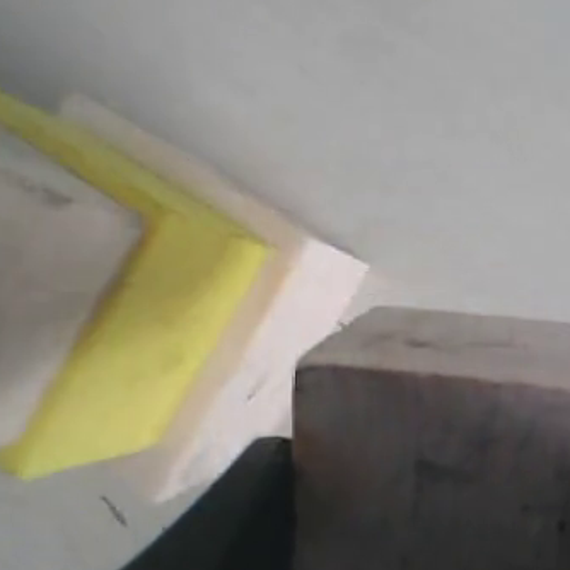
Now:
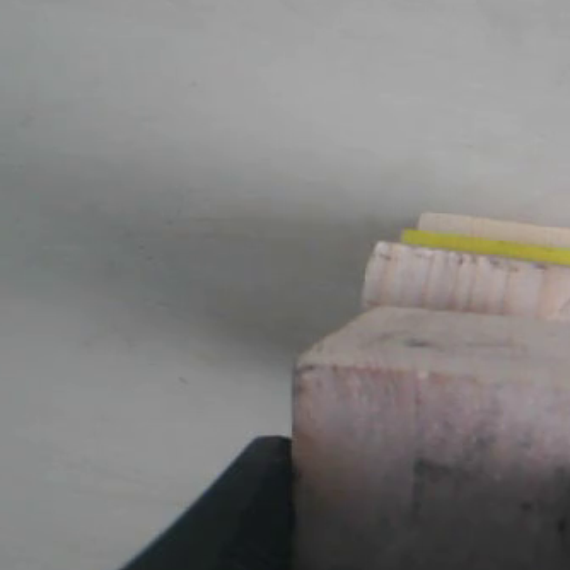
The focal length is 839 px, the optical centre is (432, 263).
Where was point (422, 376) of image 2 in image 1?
moved
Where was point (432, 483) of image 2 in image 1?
moved
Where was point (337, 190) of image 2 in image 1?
[84, 64]
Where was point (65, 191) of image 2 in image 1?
out of view
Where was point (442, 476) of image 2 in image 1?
moved
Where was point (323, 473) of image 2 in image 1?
moved
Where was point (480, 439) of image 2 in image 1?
moved
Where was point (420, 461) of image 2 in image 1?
moved
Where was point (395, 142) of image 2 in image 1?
[165, 42]
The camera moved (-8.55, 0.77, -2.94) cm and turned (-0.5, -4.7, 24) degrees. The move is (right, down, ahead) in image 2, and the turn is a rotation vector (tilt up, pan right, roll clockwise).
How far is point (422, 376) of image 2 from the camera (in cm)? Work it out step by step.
Match in image 1: it moved, so can't triangulate
Depth ~ 10.7 cm
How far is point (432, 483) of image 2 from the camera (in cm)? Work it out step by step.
Match in image 1: it moved, so can't triangulate
Depth ~ 10.9 cm
